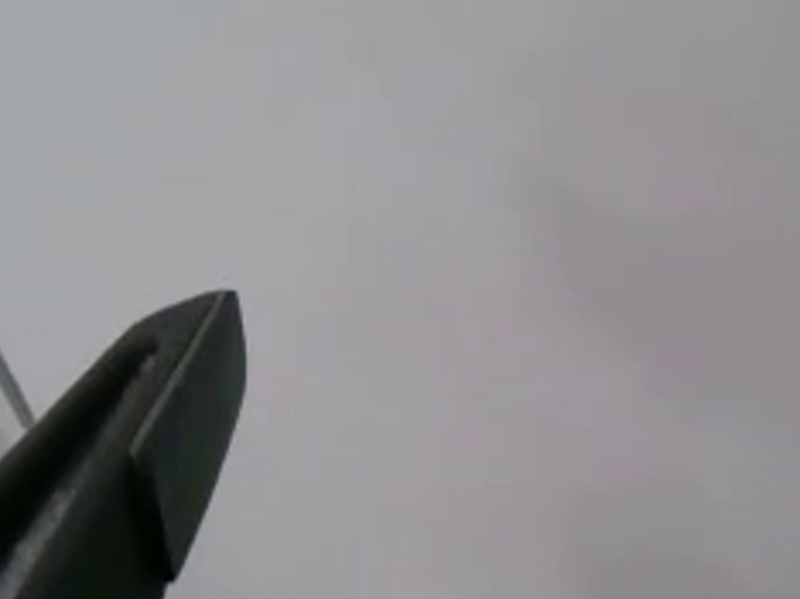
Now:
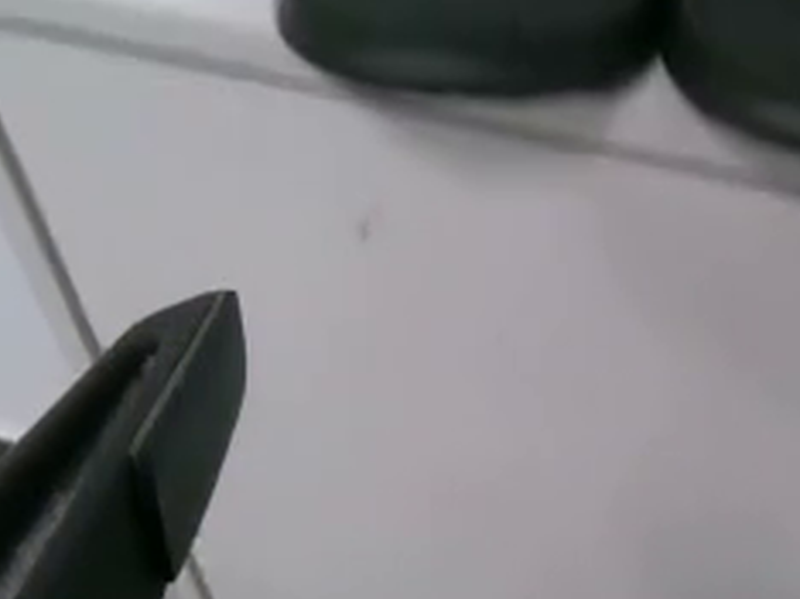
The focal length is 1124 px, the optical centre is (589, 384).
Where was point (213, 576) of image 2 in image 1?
out of view
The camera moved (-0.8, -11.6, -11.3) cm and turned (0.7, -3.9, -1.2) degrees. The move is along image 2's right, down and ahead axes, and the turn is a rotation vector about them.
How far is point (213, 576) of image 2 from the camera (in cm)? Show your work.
In image 1: out of view, so can't triangulate
Estimated depth ≈ 43.0 cm
